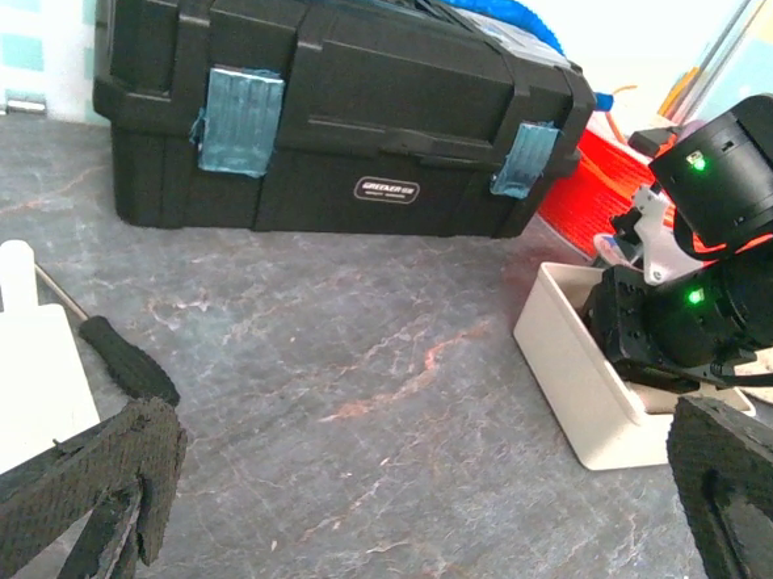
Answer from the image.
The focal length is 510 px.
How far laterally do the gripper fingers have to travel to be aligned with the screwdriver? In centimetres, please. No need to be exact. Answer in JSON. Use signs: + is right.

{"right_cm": -17}

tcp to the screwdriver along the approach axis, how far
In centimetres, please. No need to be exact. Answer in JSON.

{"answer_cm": 16}

